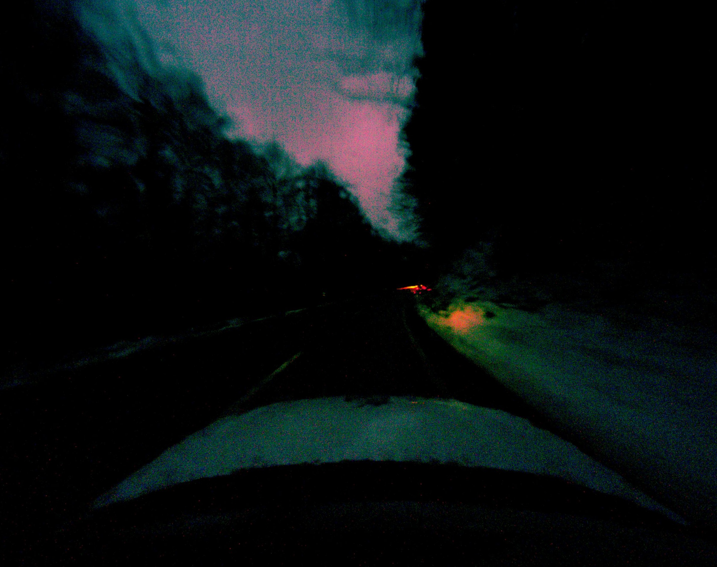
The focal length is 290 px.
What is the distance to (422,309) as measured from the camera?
1648cm

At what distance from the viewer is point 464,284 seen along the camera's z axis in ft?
37.5

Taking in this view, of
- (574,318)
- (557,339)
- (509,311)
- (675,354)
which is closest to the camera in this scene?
(675,354)

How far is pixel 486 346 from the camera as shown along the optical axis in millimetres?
6686

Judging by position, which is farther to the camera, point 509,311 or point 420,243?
point 420,243

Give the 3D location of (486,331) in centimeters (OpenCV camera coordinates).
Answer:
(373, 136, 825)

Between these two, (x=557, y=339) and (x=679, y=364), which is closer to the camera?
(x=679, y=364)

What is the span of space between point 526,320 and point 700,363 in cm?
459

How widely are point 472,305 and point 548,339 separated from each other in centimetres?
411

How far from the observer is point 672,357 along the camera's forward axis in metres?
3.97

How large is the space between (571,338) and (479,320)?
3708 mm

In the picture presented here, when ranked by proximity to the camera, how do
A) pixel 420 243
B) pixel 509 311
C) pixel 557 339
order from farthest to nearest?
pixel 420 243 → pixel 509 311 → pixel 557 339

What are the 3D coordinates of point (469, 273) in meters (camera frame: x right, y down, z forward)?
(4.63, -0.43, 11.85)

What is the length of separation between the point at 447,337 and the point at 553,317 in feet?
9.41

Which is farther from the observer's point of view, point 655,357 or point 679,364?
point 655,357

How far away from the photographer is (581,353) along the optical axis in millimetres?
5008

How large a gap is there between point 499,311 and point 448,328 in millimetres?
1836

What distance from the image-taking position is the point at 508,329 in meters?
7.88

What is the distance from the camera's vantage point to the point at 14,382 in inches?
201

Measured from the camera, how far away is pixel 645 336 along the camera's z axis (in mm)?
4864

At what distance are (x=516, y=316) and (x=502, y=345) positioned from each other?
2.96 meters

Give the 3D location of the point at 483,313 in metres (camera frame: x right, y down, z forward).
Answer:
(4.30, 1.01, 9.75)

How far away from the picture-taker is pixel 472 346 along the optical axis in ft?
22.0
